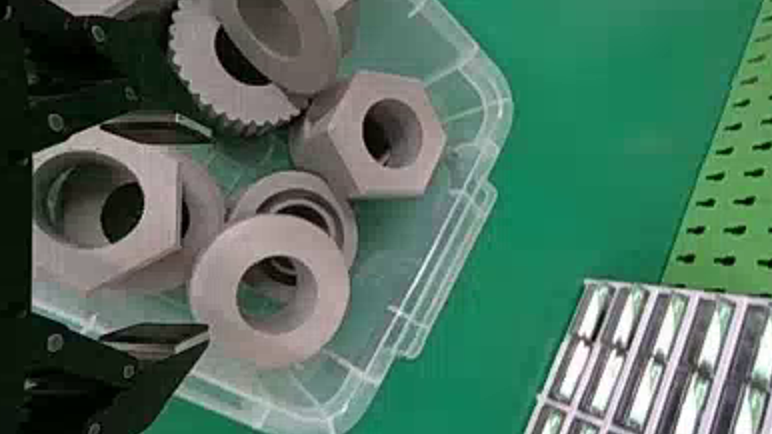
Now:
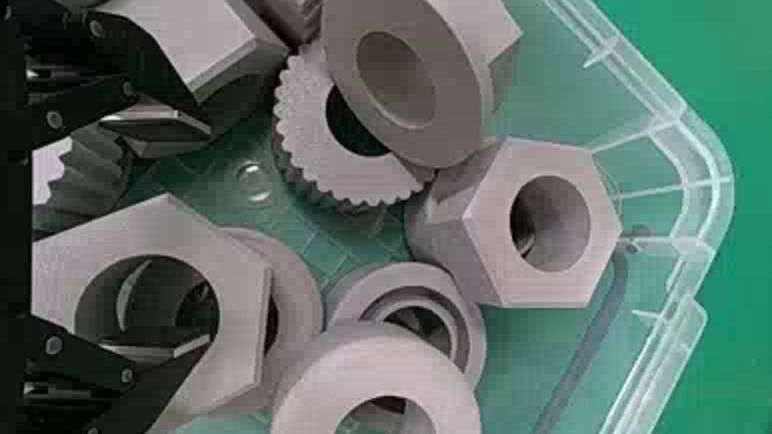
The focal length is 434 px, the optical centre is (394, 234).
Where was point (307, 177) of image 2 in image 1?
[203, 101]
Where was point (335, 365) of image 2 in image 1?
[236, 233]
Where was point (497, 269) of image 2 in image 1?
[354, 165]
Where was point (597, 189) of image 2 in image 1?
[426, 108]
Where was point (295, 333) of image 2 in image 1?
[202, 224]
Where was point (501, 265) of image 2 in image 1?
[357, 163]
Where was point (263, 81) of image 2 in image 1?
[157, 18]
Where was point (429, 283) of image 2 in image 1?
[309, 186]
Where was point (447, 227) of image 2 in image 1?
[317, 139]
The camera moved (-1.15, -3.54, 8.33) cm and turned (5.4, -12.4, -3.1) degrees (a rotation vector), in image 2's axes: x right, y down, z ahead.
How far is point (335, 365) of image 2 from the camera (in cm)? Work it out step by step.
In image 1: (236, 233)
Lens distortion: small
Without the rotation = (236, 233) rotated by (-5.4, 12.4, 3.1) degrees = (335, 267)
Parallax in y = 267 - 365 = -98 px
Pixels from centre = 267 - 234 = 33 px
Depth = (focal length × move down - pixels from centre × move ahead) / parallax = (434 × (-3.54) - 33 × 8.33) / (-98) = (-1536.36 - 274.89) / (-98) = -1811.25 / (-98) = 18.5 cm
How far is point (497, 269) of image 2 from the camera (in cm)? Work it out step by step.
In image 1: (354, 165)
Lens distortion: small
Without the rotation = (354, 165) rotated by (-5.4, 12.4, 3.1) degrees = (451, 207)
Parallax in y = 207 - 269 = -62 px
Pixels from centre = 207 - 234 = -27 px
Depth = (focal length × move down - pixels from centre × move ahead) / parallax = (434 × (-3.54) - (-27) × 8.33) / (-62) = (-1536.36 - (-224.91)) / (-62) = -1311.45 / (-62) = 21.2 cm
